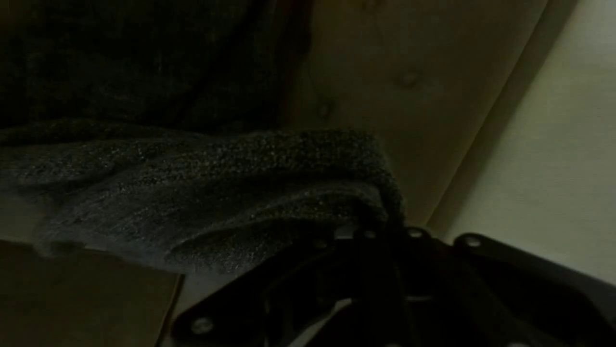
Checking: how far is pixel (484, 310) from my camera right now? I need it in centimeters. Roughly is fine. 8 cm
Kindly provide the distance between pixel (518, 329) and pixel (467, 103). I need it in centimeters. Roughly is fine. 37 cm
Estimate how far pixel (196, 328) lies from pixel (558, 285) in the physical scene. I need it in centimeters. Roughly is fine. 10 cm
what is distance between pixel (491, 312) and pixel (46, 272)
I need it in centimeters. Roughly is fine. 71 cm
